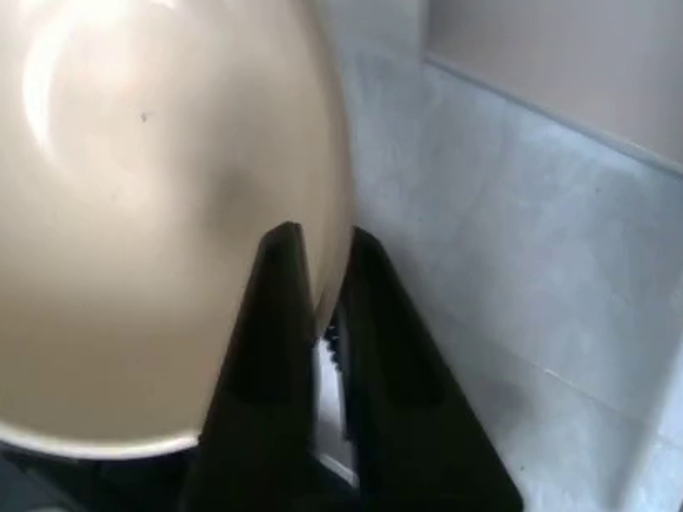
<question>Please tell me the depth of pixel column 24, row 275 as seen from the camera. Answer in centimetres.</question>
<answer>17.0</answer>
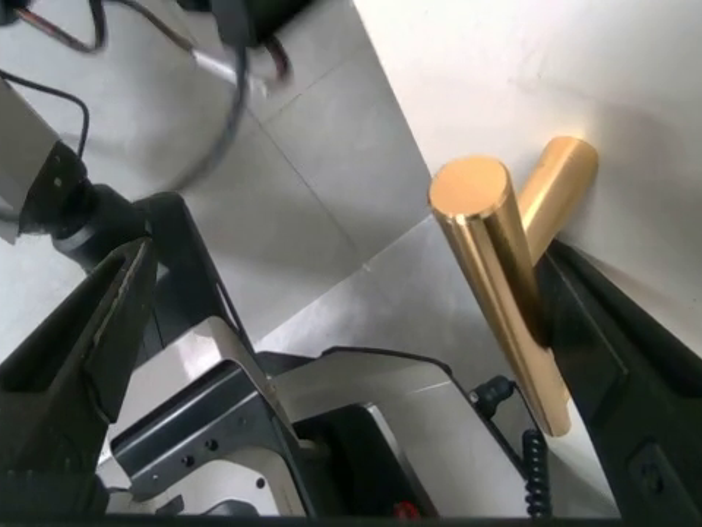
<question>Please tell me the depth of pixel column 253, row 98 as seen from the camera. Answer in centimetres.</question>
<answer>72.5</answer>
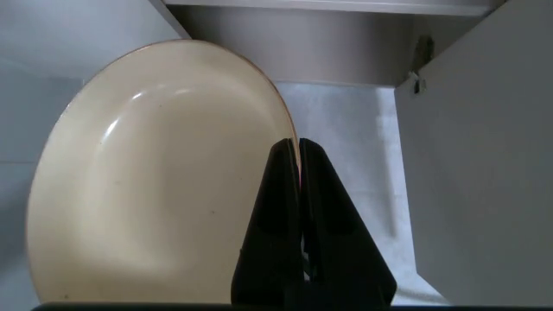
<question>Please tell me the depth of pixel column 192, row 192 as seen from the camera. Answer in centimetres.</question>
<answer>18.1</answer>
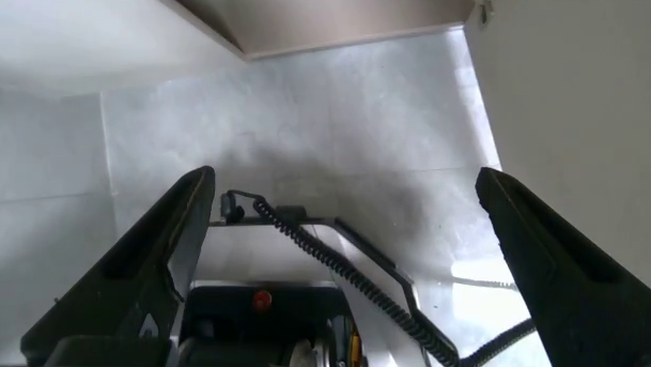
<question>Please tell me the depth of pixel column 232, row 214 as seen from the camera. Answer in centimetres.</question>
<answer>58.6</answer>
